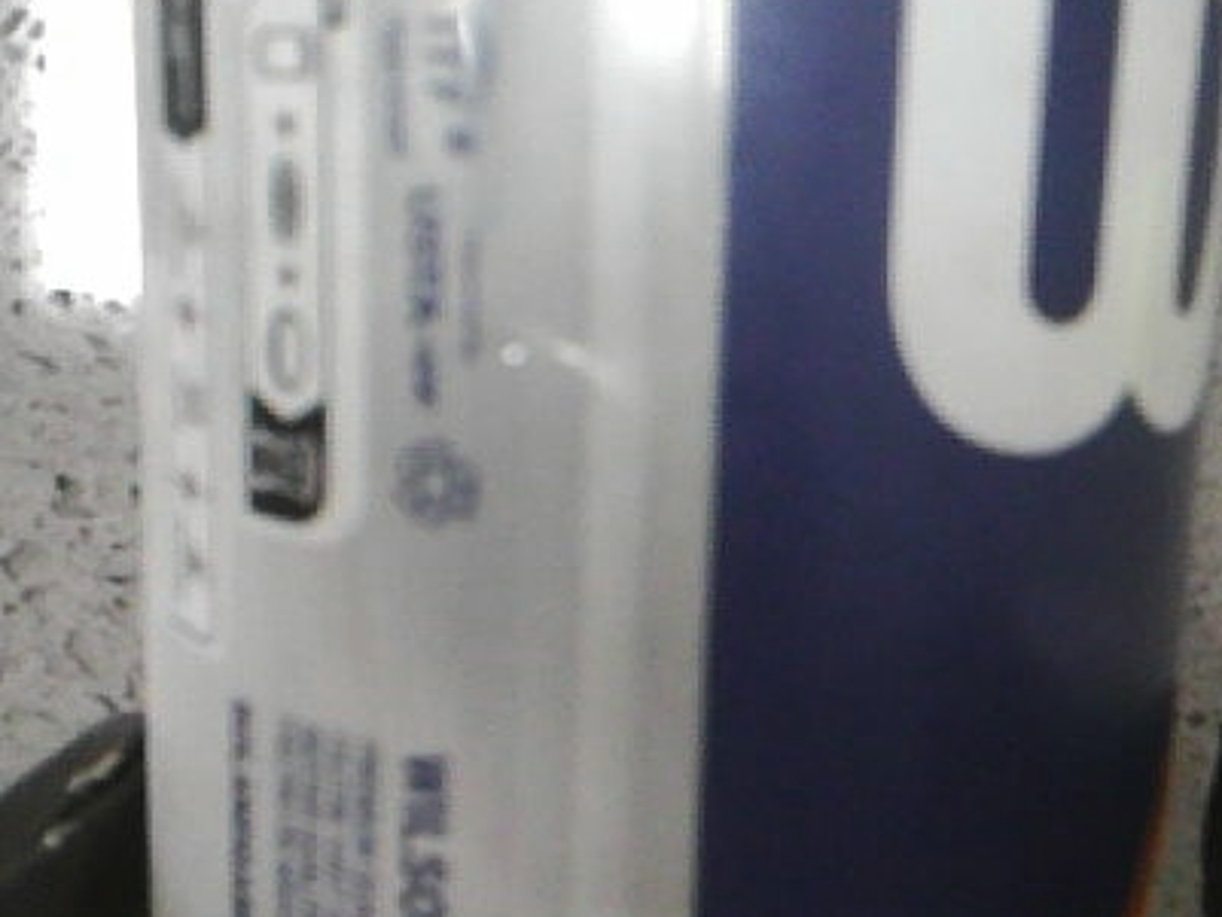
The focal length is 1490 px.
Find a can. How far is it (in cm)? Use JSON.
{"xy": [684, 123], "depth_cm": 6.7}
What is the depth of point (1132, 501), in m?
0.080
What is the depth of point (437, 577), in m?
0.072
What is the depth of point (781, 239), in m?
0.069
